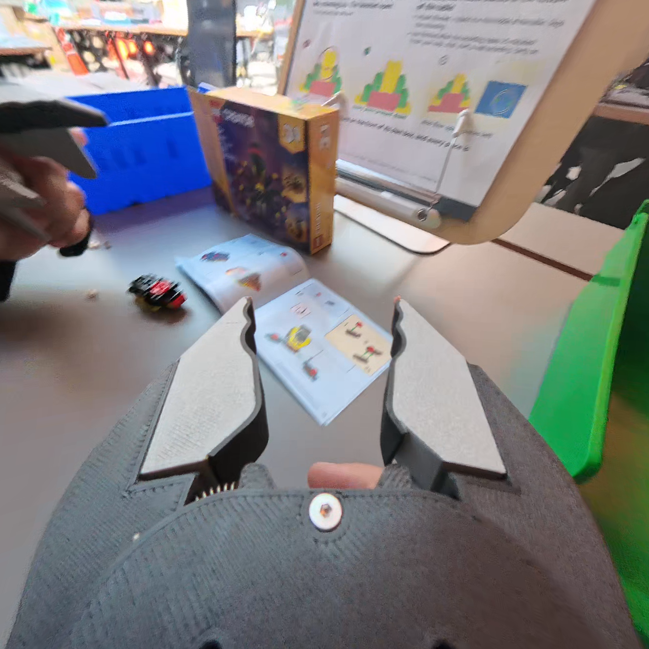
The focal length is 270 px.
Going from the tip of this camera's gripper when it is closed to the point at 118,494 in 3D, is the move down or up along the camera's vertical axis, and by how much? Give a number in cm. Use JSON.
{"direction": "down", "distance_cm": 4.9}

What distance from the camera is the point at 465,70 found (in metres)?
0.244

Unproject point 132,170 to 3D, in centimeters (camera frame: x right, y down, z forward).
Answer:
(-27.4, -21.9, 38.8)

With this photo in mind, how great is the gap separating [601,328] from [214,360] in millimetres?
195

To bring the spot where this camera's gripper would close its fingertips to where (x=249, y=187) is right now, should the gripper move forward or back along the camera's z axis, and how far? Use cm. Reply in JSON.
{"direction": "forward", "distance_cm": 19.0}

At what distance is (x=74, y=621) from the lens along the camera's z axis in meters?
0.039

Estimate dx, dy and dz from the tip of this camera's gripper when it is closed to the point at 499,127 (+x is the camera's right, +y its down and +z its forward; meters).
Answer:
(0.154, -0.158, 0.086)

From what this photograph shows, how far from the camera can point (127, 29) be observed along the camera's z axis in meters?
2.928

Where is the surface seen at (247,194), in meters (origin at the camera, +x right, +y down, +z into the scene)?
(-0.101, -0.169, 0.354)

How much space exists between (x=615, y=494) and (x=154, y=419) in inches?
10.41

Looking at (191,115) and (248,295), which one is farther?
(191,115)

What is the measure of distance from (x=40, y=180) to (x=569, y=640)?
14.16 inches

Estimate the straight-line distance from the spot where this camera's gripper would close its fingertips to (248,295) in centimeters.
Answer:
14.4

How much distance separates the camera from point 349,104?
1.015 ft

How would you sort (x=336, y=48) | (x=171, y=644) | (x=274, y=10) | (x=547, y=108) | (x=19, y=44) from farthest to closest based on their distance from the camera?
(x=274, y=10), (x=19, y=44), (x=336, y=48), (x=547, y=108), (x=171, y=644)

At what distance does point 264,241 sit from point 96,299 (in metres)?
0.190

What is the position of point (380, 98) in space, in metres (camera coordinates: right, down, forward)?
(0.059, -0.241, 0.290)

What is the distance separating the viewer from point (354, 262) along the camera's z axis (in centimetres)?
33.6

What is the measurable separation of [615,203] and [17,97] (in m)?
2.137

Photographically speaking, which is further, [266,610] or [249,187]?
[249,187]

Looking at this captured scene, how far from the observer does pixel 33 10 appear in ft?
13.357

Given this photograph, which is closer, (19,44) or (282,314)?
(282,314)

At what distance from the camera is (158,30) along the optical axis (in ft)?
8.792

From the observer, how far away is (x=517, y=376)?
23.4cm

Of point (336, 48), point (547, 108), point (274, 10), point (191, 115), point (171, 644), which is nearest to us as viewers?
point (171, 644)

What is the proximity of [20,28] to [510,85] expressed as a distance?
25.041ft

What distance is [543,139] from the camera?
0.738 feet
